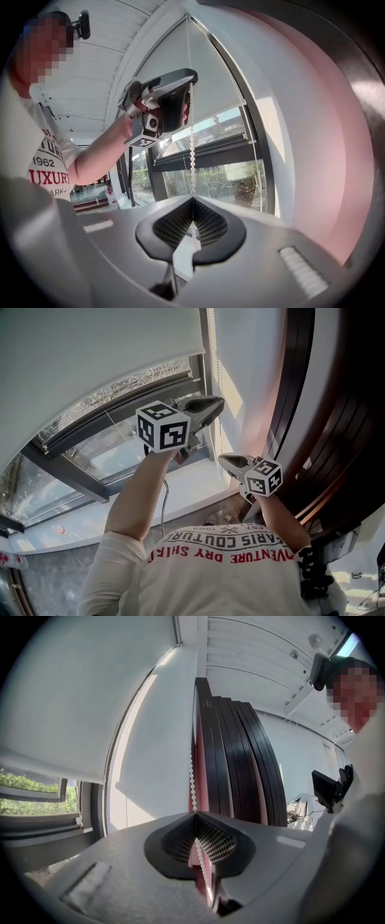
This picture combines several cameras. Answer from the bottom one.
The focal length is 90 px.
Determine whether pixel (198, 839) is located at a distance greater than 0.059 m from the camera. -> yes
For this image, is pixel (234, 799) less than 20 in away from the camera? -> yes
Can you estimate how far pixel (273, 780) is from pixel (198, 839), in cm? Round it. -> 43 cm
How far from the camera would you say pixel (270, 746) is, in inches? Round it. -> 14 in
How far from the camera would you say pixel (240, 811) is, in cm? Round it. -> 31 cm
